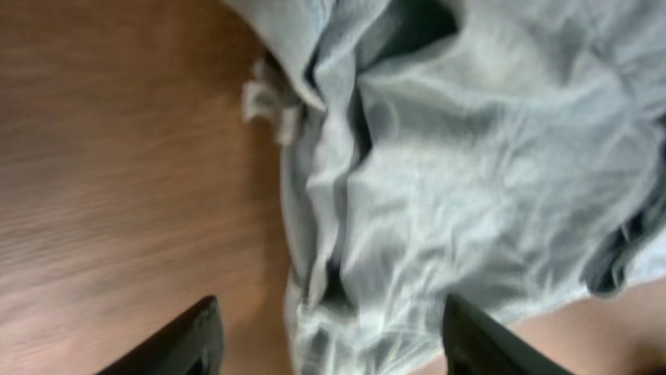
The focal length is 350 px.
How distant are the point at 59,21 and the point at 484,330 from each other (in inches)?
5.14

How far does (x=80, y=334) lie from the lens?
5.40 inches

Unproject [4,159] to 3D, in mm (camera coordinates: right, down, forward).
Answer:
(-98, -8, 104)

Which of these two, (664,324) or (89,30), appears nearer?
(89,30)

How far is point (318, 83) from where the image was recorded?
94 millimetres

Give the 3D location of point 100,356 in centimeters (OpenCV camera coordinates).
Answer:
(-9.6, 7.0, 14.4)

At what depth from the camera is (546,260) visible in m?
0.19

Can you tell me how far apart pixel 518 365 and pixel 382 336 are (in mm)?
130

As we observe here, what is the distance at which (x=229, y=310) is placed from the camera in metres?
0.16

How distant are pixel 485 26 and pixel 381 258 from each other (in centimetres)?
9.1

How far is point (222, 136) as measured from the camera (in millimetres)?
122

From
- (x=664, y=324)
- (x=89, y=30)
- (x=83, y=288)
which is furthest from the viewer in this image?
(x=664, y=324)

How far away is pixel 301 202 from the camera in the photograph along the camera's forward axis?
13.3 centimetres

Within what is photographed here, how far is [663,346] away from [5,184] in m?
0.55

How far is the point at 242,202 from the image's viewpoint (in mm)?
136

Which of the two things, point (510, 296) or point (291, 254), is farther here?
point (510, 296)

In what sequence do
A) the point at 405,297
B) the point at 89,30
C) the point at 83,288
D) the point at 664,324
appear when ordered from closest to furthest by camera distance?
1. the point at 89,30
2. the point at 83,288
3. the point at 405,297
4. the point at 664,324

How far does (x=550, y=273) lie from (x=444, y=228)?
0.08 meters

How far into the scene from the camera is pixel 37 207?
11.3 centimetres

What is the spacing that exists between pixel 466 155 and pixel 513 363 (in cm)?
9.1

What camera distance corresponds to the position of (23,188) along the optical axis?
10.9cm

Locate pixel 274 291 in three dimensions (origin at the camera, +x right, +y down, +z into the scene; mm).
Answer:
(-27, 47, 160)
